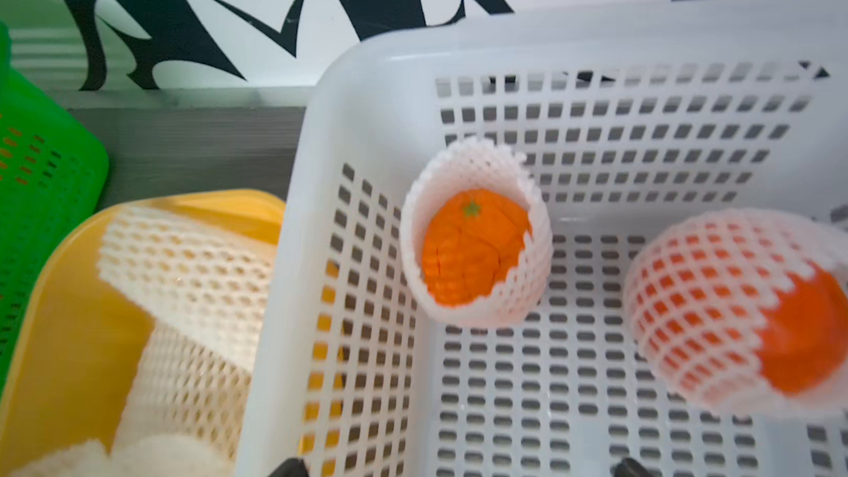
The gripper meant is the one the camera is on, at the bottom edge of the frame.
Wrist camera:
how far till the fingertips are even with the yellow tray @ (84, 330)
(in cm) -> 10.6 cm ahead.
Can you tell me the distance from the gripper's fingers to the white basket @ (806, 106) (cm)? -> About 19.8 cm straight-line.
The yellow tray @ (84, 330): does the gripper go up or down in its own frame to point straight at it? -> It's down in the gripper's frame.
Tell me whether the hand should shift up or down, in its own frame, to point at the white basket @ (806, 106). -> Move up.
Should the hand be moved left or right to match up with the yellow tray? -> Hmm, left.
